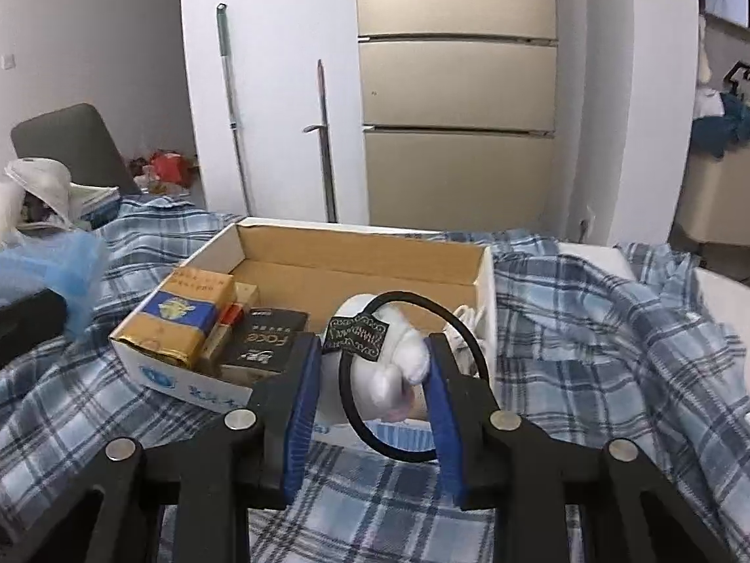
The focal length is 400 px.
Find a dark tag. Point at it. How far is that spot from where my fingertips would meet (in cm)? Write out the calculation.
Where the fingertips would meet: pixel (369, 351), depth ≈ 12.9 cm
Dark tag: pixel (362, 333), depth ≈ 12.1 cm
Ahead = object depth − fingertip depth = 12.1 − 12.9 = -0.8 cm
Right of the fingertips ≈ -0.2 cm
Down from the fingertips ≈ -0.8 cm
Straight-line distance = √(ahead² + right² + down²) = √((-0.8)² + (-0.2)² + (-0.8)²) = 1.1 cm
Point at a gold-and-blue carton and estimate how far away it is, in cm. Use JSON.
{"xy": [172, 327], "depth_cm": 23.7}
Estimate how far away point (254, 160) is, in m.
1.745
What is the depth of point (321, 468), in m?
0.192
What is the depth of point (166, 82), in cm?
298.0
